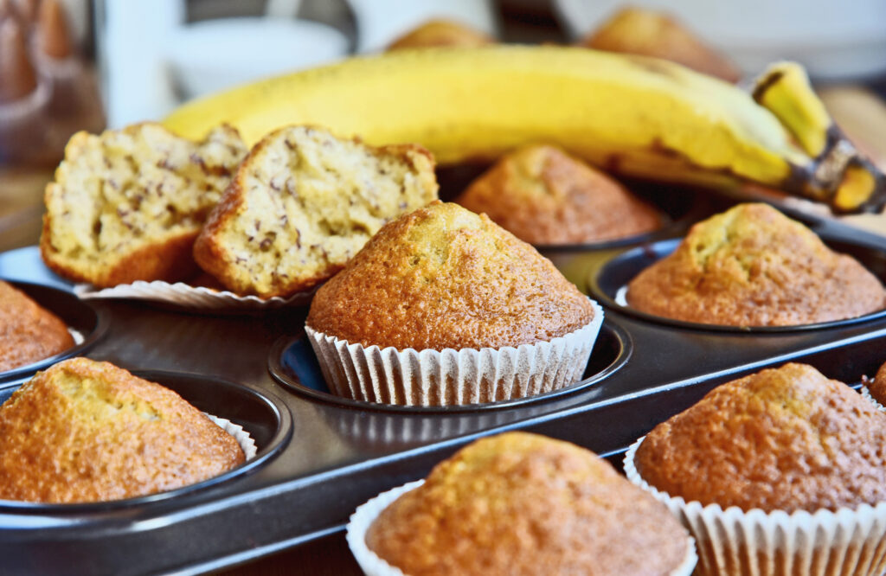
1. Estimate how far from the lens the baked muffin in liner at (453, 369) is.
31.3 cm or so.
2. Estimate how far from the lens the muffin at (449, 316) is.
31.3 cm or so.
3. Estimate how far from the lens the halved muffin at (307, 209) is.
35.7 cm or so.
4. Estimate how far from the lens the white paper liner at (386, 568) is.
25.6 cm or so.
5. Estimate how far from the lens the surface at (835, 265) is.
36.7 cm or so.
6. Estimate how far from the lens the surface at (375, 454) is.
28.7 cm or so.
